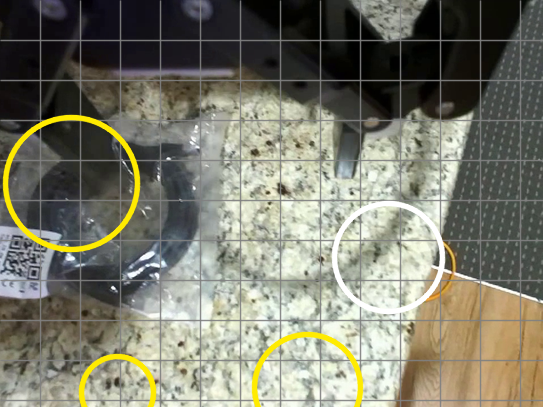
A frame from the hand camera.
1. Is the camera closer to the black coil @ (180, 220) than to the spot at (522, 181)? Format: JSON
{"value": true}
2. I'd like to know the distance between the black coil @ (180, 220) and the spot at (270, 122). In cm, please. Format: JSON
{"value_cm": 11.4}
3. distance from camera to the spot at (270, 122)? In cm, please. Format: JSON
{"value_cm": 36.6}
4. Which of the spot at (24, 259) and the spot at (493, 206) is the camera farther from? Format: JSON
{"value": "spot at (493, 206)"}
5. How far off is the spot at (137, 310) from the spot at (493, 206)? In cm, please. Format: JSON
{"value_cm": 111.8}
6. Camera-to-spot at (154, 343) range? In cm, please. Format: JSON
{"value_cm": 32.4}
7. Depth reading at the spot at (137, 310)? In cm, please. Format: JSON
{"value_cm": 33.0}
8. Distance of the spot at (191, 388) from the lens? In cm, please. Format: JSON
{"value_cm": 31.2}
